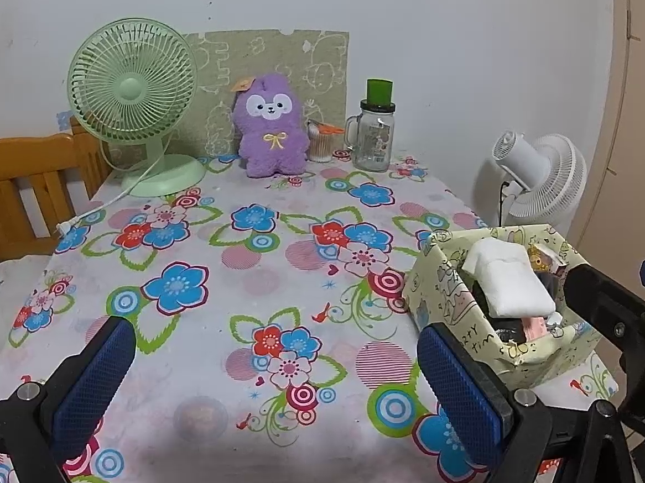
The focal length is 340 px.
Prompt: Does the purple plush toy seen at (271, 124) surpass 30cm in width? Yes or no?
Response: no

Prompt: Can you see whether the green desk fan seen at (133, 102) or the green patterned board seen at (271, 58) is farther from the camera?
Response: It's the green patterned board.

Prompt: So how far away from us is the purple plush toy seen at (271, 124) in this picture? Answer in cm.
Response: It's roughly 63.8cm from the lens.

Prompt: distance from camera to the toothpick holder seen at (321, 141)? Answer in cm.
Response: Roughly 70.1cm from the viewpoint.

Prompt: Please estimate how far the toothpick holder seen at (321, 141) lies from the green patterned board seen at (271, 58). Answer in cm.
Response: Estimated: 21.4cm.

